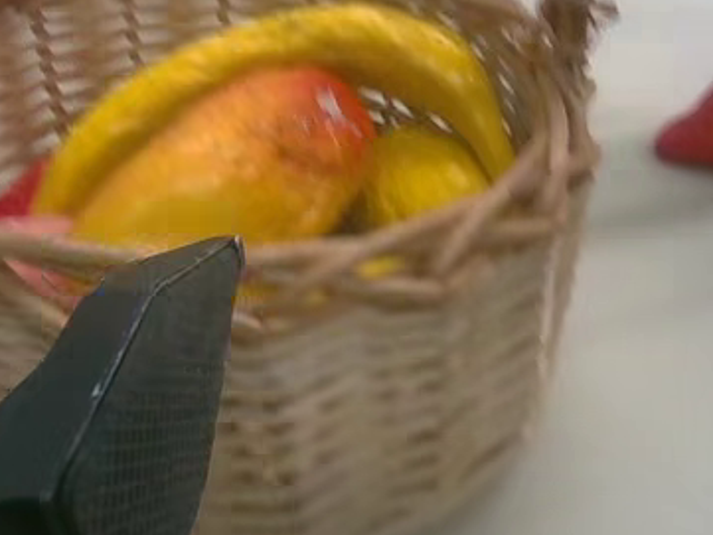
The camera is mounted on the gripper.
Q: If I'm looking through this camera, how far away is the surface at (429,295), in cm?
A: 14.4 cm.
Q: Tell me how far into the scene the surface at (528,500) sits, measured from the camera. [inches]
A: 8.4 in.
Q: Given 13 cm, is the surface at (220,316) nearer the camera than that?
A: Yep.
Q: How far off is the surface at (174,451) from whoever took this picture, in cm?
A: 7.9 cm.
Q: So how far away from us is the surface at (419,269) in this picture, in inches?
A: 5.7 in.
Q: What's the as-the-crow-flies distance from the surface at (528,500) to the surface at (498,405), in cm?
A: 3.7 cm.
